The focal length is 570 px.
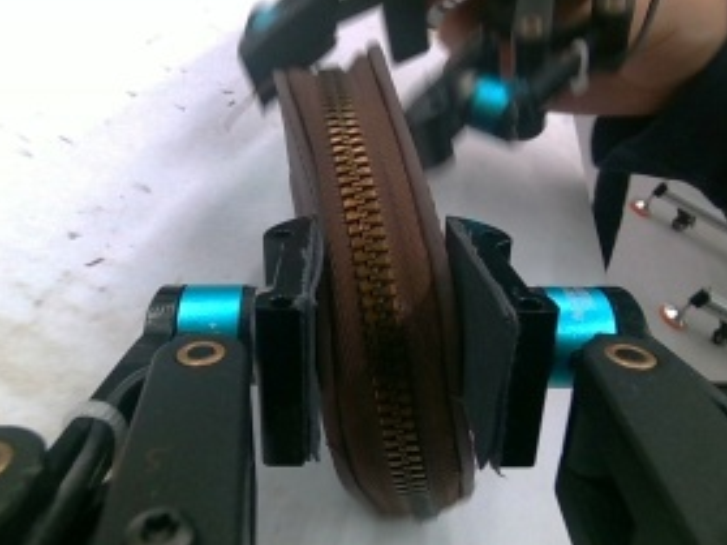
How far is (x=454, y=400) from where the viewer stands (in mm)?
101

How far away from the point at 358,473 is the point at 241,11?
10.88 inches

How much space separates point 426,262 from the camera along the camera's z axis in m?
0.10

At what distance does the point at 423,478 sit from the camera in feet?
0.34

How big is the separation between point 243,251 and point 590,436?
13.6 cm

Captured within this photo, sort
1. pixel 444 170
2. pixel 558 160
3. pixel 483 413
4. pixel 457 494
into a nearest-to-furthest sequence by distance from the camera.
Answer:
pixel 483 413 < pixel 457 494 < pixel 444 170 < pixel 558 160

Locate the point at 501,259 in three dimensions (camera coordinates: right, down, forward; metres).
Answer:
(0.022, -0.002, 0.093)

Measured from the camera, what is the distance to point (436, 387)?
100 millimetres

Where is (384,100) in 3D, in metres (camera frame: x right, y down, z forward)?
(0.004, -0.037, 0.122)

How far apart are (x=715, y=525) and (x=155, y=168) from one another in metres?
0.19

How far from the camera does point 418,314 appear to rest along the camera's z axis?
99 millimetres

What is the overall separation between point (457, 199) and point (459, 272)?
6.77 inches

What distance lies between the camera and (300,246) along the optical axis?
0.10m

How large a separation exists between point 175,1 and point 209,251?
174 mm

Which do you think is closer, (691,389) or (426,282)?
(691,389)

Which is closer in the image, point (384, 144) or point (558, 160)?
point (384, 144)

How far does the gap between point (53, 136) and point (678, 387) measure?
192 mm

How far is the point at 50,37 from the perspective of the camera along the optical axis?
8.64 inches

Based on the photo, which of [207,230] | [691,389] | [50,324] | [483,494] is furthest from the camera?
[207,230]

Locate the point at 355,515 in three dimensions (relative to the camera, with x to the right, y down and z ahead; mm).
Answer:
(-2, 61, 143)

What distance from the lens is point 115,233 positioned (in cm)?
16.9

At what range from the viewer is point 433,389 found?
0.327 feet

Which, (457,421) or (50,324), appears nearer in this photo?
(457,421)
